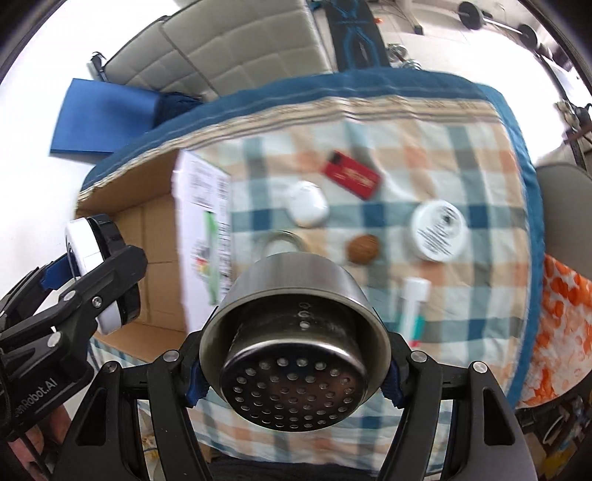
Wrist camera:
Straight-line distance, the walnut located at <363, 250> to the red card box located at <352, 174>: 8 cm.
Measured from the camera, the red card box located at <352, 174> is 22 cm away.
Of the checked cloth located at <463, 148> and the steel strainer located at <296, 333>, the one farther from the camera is the checked cloth.
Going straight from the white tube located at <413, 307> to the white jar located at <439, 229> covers 8 cm.
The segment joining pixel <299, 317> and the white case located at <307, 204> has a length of 18 cm.
